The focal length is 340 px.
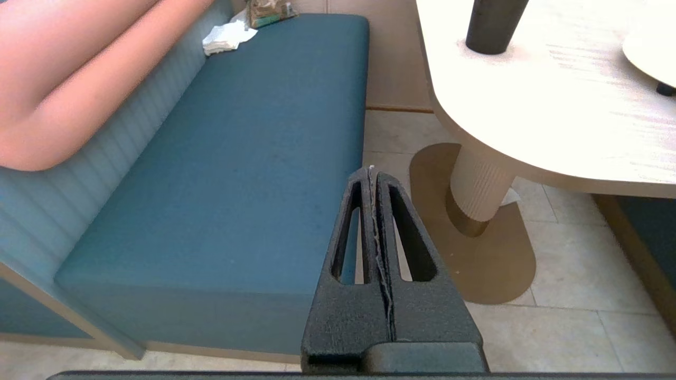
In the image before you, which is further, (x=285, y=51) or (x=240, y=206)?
(x=285, y=51)

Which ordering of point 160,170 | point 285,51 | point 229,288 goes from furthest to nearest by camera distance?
point 285,51, point 160,170, point 229,288

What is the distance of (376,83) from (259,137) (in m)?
0.989

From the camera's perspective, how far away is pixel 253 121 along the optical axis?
2.888ft

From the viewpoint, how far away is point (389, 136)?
1.619m

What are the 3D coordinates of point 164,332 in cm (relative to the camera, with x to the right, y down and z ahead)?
(-39.2, 31.0, 76.0)

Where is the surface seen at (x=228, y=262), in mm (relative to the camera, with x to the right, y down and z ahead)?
(-196, 120, 602)

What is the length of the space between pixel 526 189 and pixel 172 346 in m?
1.376

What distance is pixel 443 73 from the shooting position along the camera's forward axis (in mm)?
465

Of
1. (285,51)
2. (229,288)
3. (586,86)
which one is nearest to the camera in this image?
(586,86)

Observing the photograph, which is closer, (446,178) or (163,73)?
(163,73)

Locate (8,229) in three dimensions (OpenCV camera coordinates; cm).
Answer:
(-49.8, 5.4, 51.0)

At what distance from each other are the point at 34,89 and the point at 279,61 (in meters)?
0.691

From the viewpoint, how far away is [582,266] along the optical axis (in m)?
1.184

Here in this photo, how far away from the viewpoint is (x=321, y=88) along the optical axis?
98.2cm

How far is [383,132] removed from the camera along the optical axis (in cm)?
163.8

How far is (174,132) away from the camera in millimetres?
858

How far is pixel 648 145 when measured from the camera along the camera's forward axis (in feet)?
1.225

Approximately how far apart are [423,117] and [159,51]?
50.06 inches

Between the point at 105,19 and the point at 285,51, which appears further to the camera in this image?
the point at 285,51

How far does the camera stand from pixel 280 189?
71.6 cm

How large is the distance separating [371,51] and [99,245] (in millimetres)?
1316

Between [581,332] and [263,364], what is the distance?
3.107ft
